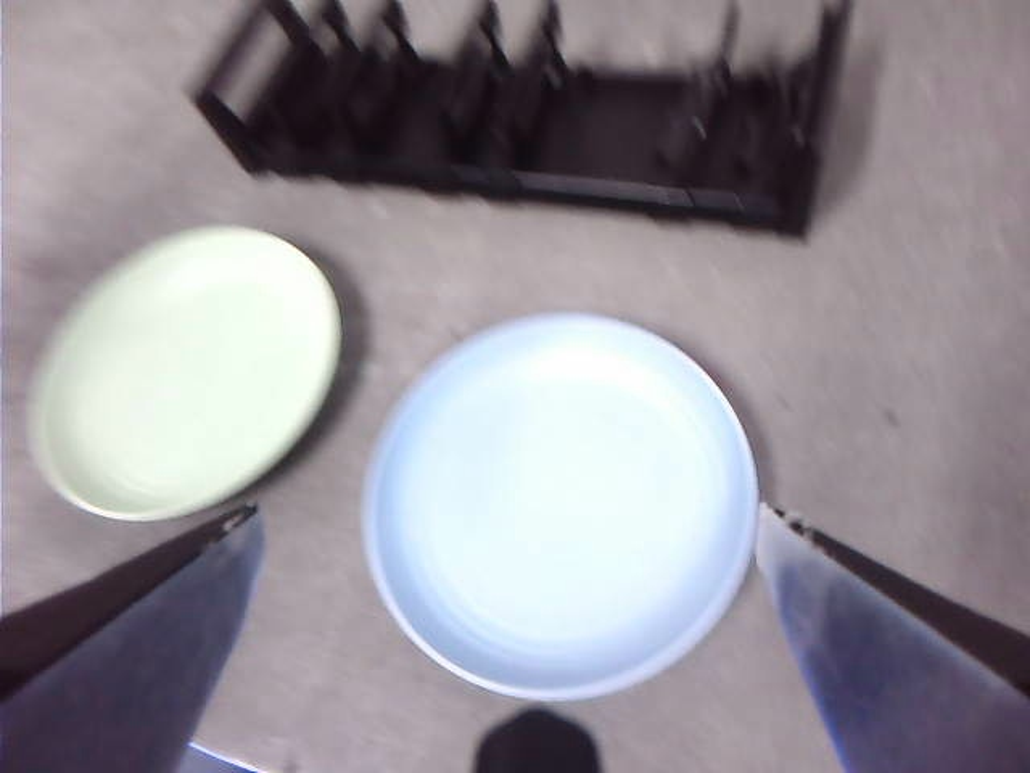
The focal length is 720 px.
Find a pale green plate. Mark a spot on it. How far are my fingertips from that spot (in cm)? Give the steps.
Where the fingertips would meet: at (533, 558), depth ≈ 12.3 cm
Pale green plate: at (187, 369), depth ≈ 47.4 cm
Ahead = object depth − fingertip depth = 47.4 − 12.3 = 35.1 cm
Right of the fingertips ≈ -22.2 cm
Down from the fingertips ≈ -3.9 cm
Total distance = √(ahead² + right² + down²) = √(35.1² + (-22.2)² + (-3.9)²) = 41.7 cm
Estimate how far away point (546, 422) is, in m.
0.411
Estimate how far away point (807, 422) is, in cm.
38.3
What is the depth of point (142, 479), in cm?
44.6
